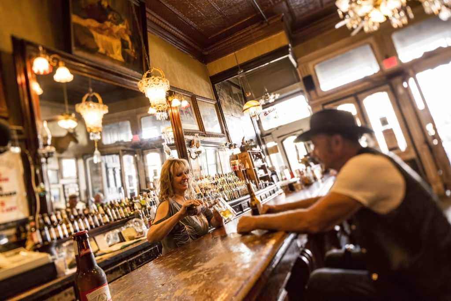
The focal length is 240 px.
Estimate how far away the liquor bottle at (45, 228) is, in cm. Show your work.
Opposite edges: (43, 214), (44, 243)
True size ≈ 25.3 cm
Size in the image = √((44 - 43)² + (243 - 214)²) = 29 px
Depth = focal length · true size / size in the image = 240 · 25.3 / 29 = 209.4 cm
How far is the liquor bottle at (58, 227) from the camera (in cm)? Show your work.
Opposite edges: (55, 212), (59, 238)
True size ≈ 25.5 cm
Size in the image = √((59 - 55)² + (238 - 212)²) = 26 px
Depth = focal length · true size / size in the image = 240 · 25.5 / 26 = 235.4 cm
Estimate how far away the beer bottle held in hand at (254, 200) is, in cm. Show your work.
Opposite edges: (249, 181), (256, 215)
True size ≈ 26.6 cm
Size in the image = √((256 - 249)² + (215 - 181)²) = 35 px
Depth = focal length · true size / size in the image = 240 · 26.6 / 35 = 182.4 cm
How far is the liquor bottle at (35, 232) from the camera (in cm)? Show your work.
Opposite edges: (30, 216), (38, 244)
True size ≈ 25.0 cm
Size in the image = √((38 - 30)² + (244 - 216)²) = 29 px
Depth = focal length · true size / size in the image = 240 · 25.0 / 29 = 206.9 cm
